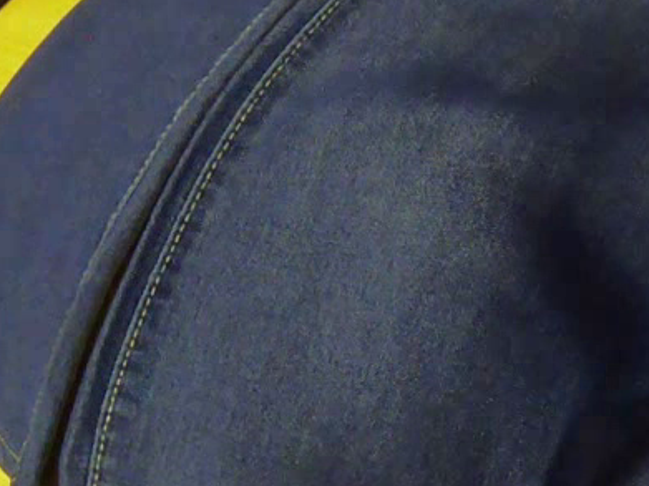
farther from viewpoint the surface at x=198, y=161 vs the surface at x=603, y=37: surface at x=198, y=161
camera depth of the surface at x=415, y=243 (cm): 11.5
camera-to-surface at x=268, y=165 distance (cm): 13.7
range to the surface at x=429, y=224 (cm): 11.5
straight-line distance the surface at x=198, y=161 to the surface at x=409, y=473 (cm): 10.7
distance from camera to the surface at x=409, y=473 (cm): 10.4
